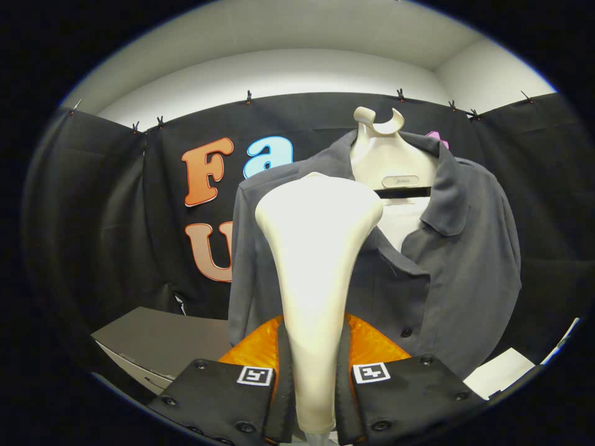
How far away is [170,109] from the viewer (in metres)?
0.919

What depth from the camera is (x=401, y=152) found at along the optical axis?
233mm

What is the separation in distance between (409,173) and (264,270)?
8.80 inches

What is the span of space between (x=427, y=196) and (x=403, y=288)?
0.135 m

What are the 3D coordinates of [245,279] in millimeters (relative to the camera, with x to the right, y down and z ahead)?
(-59, 72, 216)

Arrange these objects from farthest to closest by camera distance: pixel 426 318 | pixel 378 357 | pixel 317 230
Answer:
pixel 426 318 → pixel 317 230 → pixel 378 357

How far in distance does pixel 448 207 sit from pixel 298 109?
0.917 metres

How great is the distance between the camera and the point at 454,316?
7.41 inches

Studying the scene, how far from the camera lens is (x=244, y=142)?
87.3 cm

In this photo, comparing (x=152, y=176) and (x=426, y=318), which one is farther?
(x=152, y=176)

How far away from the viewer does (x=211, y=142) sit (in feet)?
2.904

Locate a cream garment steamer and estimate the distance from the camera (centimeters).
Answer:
(314, 248), 11.8 centimeters

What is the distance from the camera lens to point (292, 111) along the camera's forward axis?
0.853 metres

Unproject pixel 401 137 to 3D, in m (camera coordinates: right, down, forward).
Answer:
(0.147, -0.144, 0.242)

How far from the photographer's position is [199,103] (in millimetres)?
906

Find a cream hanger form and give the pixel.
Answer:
(385, 155)

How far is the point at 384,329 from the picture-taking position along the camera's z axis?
19.7 centimetres

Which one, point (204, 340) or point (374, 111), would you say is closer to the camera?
point (204, 340)

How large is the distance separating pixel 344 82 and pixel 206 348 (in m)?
1.419
